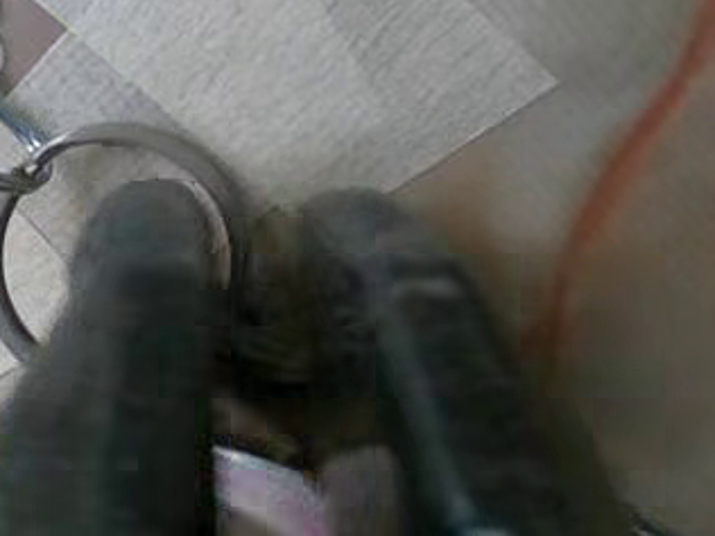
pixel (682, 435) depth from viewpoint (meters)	0.117
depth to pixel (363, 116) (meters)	0.106
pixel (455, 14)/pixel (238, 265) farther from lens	pixel (238, 265)
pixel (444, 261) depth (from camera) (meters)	0.097
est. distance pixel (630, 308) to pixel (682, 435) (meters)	0.018
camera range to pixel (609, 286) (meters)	0.110
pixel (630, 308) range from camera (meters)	0.111
